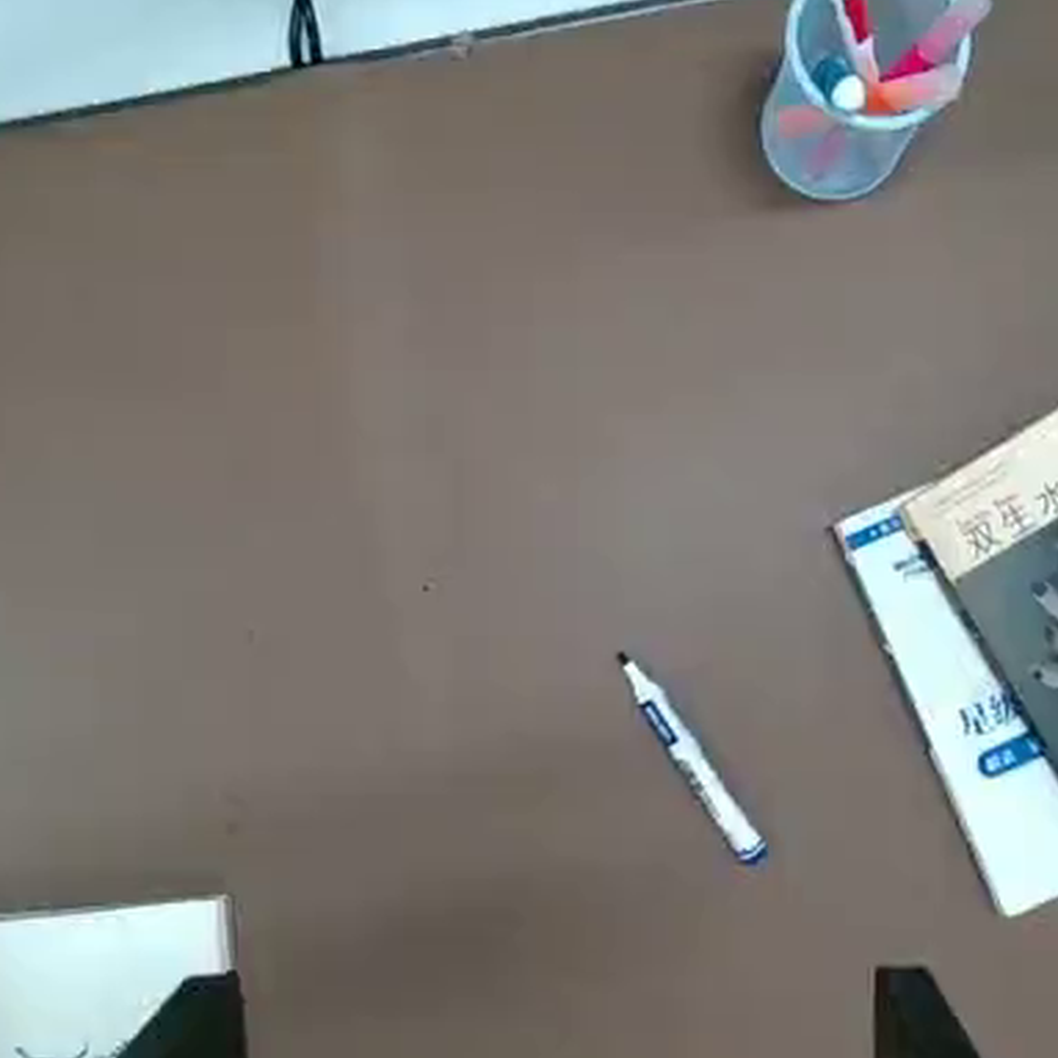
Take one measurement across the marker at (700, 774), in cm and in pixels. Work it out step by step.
True size ≈ 13.8 cm
Opposite edges: (619, 653), (757, 860)
Apparent size = √((757 − 619)² + (860 − 653)²) = 249 px
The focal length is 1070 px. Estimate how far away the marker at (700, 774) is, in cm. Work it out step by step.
Distance from the camera = focal length × true size ÷ apparent size = 1070 × 13.8 ÷ 249 = 59.3 cm
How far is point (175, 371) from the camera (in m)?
0.60
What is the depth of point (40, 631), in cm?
60.0
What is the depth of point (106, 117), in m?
0.61
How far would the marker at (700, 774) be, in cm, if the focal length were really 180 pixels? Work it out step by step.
Distance from the camera = focal length × true size ÷ apparent size = 180 × 13.8 ÷ 249 = 10.0 cm
